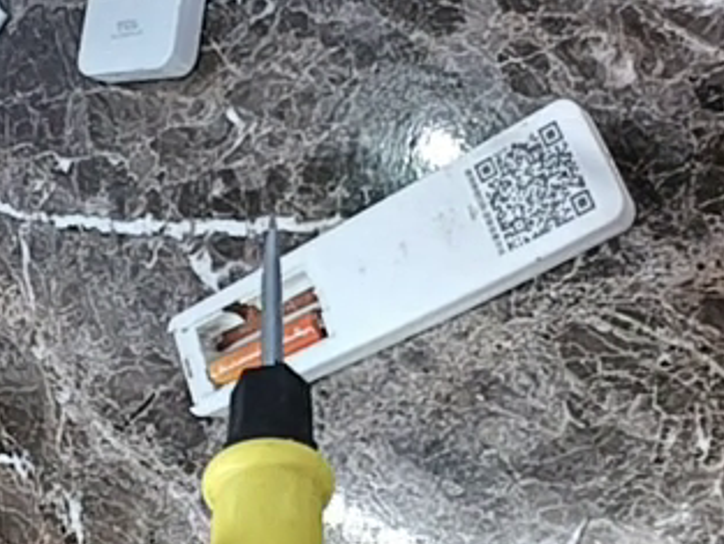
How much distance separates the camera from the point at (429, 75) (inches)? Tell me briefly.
The range from the camera to the point at (429, 75) is 9.4 inches.
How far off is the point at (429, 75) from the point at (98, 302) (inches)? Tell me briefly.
As the crow flies, the point at (98, 302) to the point at (429, 75) is 6.3 inches.
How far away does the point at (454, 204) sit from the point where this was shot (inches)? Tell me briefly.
The point at (454, 204) appears at a camera distance of 8.3 inches.
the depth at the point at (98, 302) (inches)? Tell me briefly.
Looking through the camera, the point at (98, 302) is about 12.0 inches away.
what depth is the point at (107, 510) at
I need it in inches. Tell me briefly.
The depth of the point at (107, 510) is 11.5 inches.
